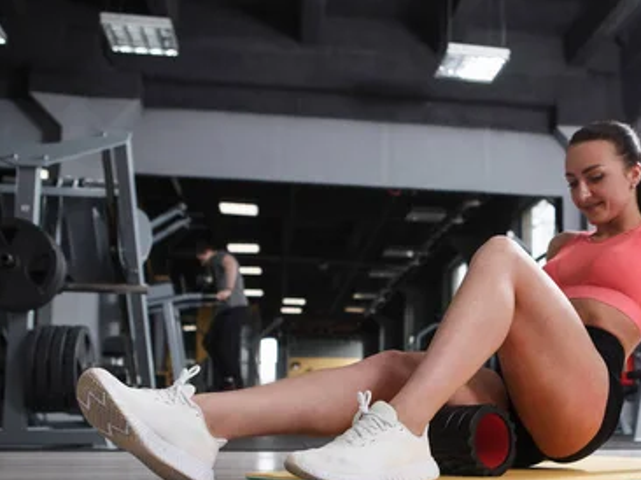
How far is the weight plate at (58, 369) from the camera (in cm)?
366.6
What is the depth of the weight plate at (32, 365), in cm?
368.9
